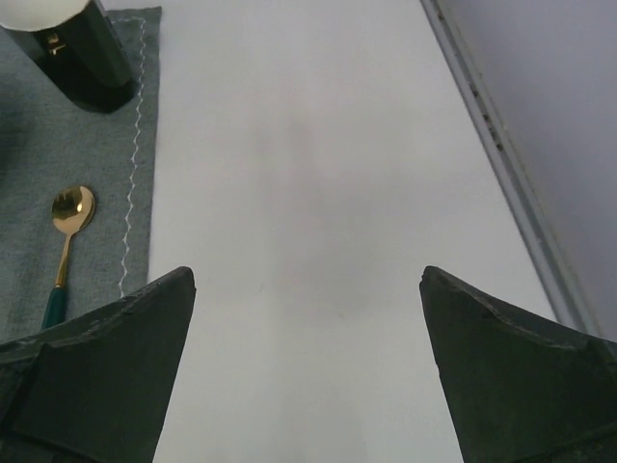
[request] Taking the spot at x=498, y=225 as the reference, how far behind it is the spot at x=460, y=39 in depth?
1: 153 mm 2: 109 mm
[reply] 2
[request] Taking the spot at x=102, y=368 as the reference, how far behind it is the spot at x=127, y=149 in depth?
1: 439 mm 2: 305 mm 3: 631 mm
[reply] 2
[request] Taking the spot at x=26, y=423 as the reference, how far behind it is the spot at x=346, y=118 in depth?
1: 169 mm 2: 341 mm
[reply] 2
[request] How far away does the spot at x=86, y=102 sit from the point where this was shot?
1: 207 mm 2: 732 mm 3: 389 mm
[reply] 3
[request] What is the Euclidean distance between the spot at x=86, y=102 and the spot at x=26, y=423?
1: 413 mm 2: 736 mm
[reply] 1
[request] dist the spot at x=346, y=118 to the spot at x=127, y=149?
1: 151 mm 2: 231 mm
[reply] 2
